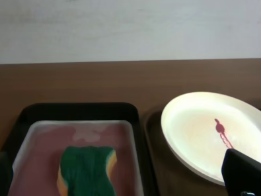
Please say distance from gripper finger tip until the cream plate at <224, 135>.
I'd put it at 30.8 centimetres.

